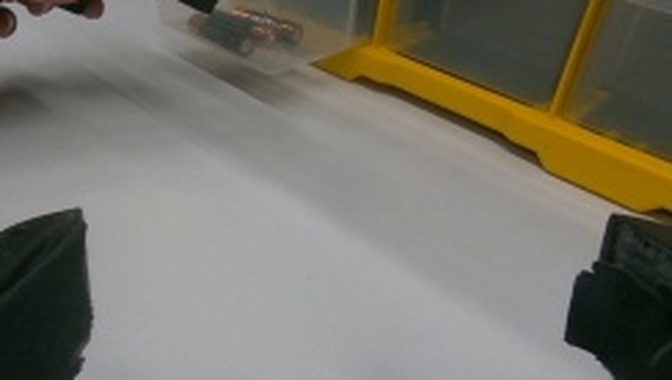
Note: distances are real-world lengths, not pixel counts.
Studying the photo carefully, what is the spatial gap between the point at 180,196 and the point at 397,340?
12.1cm

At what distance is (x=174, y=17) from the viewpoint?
35.3cm

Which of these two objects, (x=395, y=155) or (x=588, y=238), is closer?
(x=588, y=238)

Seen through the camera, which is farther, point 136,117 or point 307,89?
point 307,89

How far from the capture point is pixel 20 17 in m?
0.441

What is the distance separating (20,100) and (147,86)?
74 millimetres

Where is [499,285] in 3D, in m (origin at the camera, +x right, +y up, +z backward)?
(0.065, -0.039, -0.248)

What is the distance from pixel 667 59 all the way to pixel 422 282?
15.7 cm

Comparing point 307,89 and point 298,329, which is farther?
point 307,89

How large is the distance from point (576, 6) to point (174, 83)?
0.753 feet

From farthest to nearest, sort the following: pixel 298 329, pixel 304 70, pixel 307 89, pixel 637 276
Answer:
pixel 304 70 → pixel 307 89 → pixel 298 329 → pixel 637 276

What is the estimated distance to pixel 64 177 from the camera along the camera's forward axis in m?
0.274

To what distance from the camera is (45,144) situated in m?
0.296

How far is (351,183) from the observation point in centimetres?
30.0

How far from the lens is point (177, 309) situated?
0.700ft

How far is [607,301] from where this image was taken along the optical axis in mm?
95

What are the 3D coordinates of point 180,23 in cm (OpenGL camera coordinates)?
(-9.3, 9.9, -35.3)

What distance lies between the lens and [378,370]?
0.203 m

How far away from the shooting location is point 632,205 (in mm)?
308

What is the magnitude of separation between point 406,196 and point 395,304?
0.076 m

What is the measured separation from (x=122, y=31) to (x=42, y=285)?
406mm

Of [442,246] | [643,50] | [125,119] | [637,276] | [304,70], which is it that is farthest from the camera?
[304,70]

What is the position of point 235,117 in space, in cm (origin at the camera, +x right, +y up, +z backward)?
(-5.9, 4.2, -34.4)
